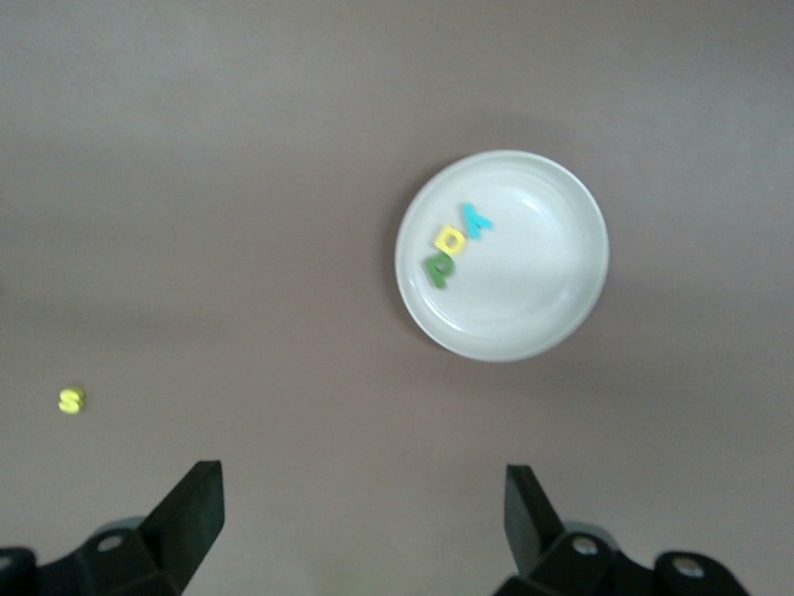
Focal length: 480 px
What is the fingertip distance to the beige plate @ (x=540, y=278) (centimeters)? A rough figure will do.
From the end effector fingertips to the beige plate @ (x=540, y=278) it is 35 cm.

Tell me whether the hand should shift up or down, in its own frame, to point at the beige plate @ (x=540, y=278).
In the end effector's frame, pointing straight at the beige plate @ (x=540, y=278) requires the gripper to move up.

